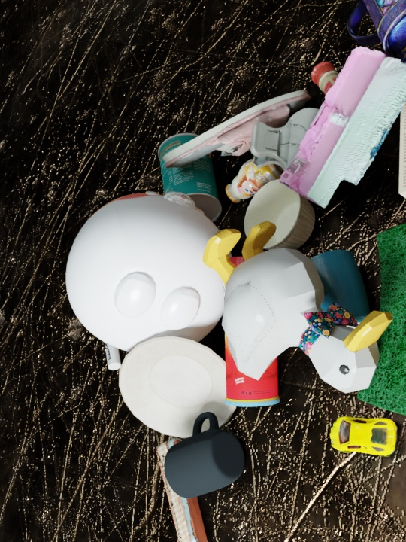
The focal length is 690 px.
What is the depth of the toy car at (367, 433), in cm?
90.4
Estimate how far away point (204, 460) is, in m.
1.002
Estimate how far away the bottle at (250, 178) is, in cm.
117.2
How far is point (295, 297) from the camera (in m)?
0.818
